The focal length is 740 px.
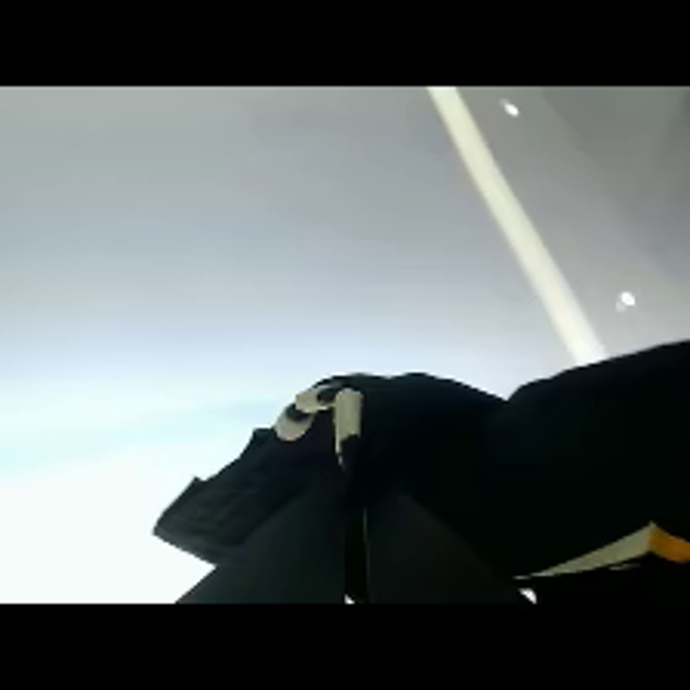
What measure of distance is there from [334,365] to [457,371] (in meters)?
0.085

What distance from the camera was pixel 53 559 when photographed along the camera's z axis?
38.2 cm

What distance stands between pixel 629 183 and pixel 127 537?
522mm

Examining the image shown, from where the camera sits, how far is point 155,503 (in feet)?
1.338

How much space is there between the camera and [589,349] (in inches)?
20.98

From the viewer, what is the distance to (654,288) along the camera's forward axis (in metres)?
0.582

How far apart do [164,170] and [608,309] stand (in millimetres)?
352

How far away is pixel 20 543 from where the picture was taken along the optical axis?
38.3 cm

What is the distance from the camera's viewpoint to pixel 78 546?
38.7 cm

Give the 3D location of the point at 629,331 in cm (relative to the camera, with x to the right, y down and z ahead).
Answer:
(22.9, -1.9, 55.1)

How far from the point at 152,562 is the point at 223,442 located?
82 millimetres

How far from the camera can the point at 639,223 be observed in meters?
0.626

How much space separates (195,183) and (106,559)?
11.62 inches

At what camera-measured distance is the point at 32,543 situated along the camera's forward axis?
1.261 ft

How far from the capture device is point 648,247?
2.001ft

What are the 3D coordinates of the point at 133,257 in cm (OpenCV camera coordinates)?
(-12.9, -6.9, 50.9)

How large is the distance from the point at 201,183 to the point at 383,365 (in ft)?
0.666

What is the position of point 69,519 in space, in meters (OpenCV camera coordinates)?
(-0.135, 0.087, 0.395)
